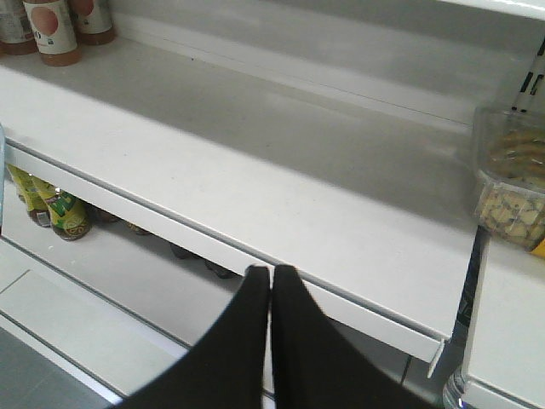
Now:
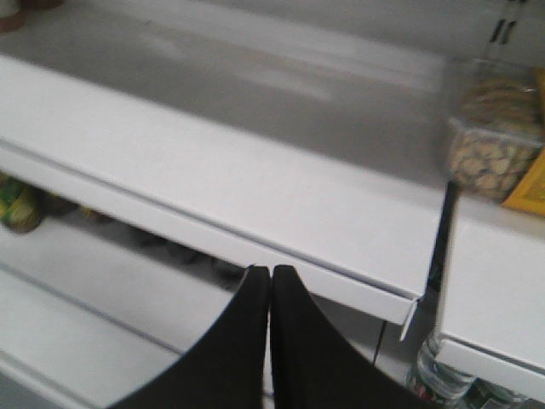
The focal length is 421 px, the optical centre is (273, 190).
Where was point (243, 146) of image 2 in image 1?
[281, 182]
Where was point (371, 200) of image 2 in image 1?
[402, 241]
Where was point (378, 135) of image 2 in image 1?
[409, 176]
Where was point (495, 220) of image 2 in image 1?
[521, 266]
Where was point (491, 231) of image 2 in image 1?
[518, 277]
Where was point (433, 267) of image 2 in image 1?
[461, 310]
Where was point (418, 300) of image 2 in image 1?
[446, 341]
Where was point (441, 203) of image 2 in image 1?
[470, 245]
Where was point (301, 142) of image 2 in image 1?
[335, 181]
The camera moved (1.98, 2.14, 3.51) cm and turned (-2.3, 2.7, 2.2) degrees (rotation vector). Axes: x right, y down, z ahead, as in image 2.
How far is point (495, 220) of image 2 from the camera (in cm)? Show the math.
In image 1: (521, 266)
Lens distortion: small
Corrected for the turn = (521, 266) rotated by (2.3, -2.7, -2.2) degrees = (496, 238)
Disparity in y = 238 - 220 = 18 px
Pixels from centre = 238 - 190 = 48 px
Depth = (focal length × move down - pixels from centre × move ahead) / disparity = (421 × 2.14 - 48 × 3.51) / 18 = (900.94 - 168.48) / 18 = 732.46 / 18 = 40.7 cm
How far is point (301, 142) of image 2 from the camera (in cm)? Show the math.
In image 1: (335, 181)
Lens distortion: small
Corrected for the turn = (335, 181) rotated by (2.3, -2.7, -2.2) degrees = (314, 162)
Disparity in y = 162 - 142 = 20 px
Pixels from centre = 162 - 190 = -28 px
Depth = (focal length × move down - pixels from centre × move ahead) / disparity = (421 × 2.14 - (-28) × 3.51) / 20 = (900.94 - (-98.28)) / 20 = 999.22 / 20 = 50.0 cm
